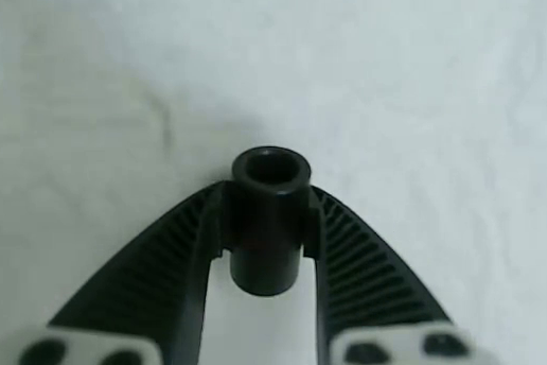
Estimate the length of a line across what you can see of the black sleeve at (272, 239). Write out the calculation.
Actual span ≈ 4.1 cm
Edges: (270, 295), (276, 146)
Apparent span = √((276 - 270)² + (295 - 146)²) = 149 px
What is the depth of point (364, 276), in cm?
9.6
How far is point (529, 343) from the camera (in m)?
0.14
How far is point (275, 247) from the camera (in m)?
0.12
